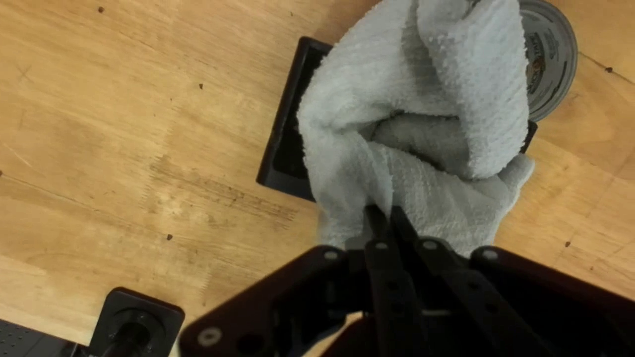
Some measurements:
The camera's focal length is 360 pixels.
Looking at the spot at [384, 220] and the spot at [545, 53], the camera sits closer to the spot at [384, 220].
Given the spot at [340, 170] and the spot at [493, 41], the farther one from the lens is the spot at [340, 170].
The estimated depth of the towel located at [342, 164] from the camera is 16.9 cm.
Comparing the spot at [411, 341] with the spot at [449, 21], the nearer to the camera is the spot at [411, 341].
